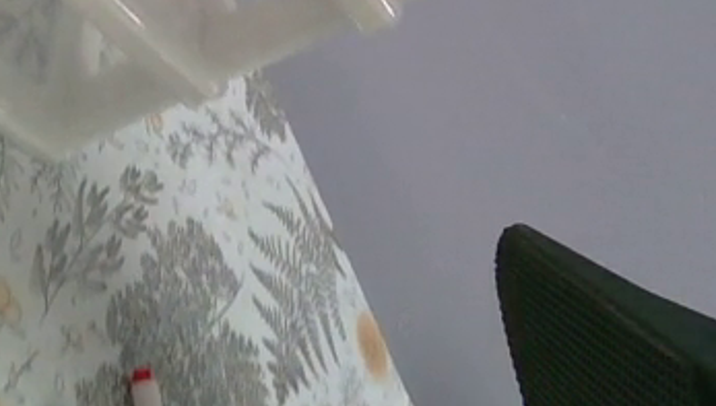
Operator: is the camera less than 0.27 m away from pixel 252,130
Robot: no
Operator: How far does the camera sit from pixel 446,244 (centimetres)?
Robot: 63.3 cm
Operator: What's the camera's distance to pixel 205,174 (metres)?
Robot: 0.431 m
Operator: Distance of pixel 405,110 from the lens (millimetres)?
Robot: 606 mm
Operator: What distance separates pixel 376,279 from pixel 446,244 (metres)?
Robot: 0.054 m
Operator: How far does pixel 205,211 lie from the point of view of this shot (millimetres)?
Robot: 421 mm
